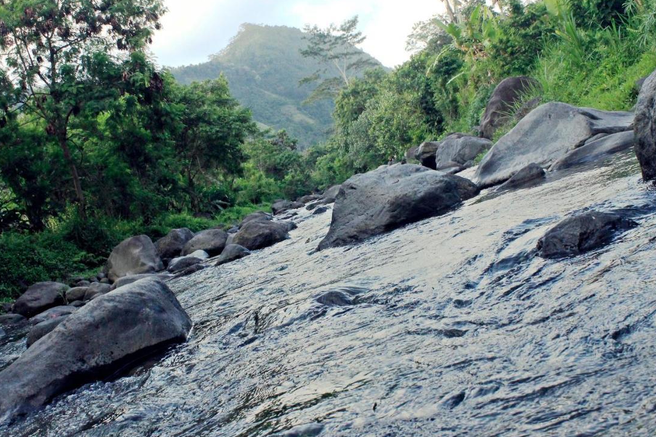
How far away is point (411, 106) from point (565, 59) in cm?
1240

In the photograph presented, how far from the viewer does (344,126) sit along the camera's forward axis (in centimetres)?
3701

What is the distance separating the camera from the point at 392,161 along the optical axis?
2756cm

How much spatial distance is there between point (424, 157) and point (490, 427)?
16.8m

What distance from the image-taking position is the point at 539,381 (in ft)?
7.28

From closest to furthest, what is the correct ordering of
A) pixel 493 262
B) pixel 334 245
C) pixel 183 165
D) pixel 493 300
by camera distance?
pixel 493 300, pixel 493 262, pixel 334 245, pixel 183 165

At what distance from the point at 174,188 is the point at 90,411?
68.1ft

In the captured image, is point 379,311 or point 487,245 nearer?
point 379,311

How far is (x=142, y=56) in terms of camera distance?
702 inches

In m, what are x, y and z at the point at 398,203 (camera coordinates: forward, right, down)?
(7.70, 0.99, -0.20)

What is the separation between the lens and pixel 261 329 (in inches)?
172

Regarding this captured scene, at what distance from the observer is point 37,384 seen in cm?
388

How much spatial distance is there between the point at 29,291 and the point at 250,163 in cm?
3004

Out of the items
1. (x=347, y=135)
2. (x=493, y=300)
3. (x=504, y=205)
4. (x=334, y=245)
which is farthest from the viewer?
(x=347, y=135)

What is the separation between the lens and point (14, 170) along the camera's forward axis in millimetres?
16408

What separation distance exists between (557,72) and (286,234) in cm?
816

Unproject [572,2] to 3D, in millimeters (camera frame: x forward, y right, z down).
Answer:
(14615, 6433, -5689)

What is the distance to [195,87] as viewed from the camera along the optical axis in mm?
30514

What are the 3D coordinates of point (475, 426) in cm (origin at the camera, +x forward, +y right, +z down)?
(204, 53, 76)

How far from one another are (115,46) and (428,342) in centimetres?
1794

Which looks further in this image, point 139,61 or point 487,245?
point 139,61

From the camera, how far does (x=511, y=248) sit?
4322 mm

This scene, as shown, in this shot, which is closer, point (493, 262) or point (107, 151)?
point (493, 262)
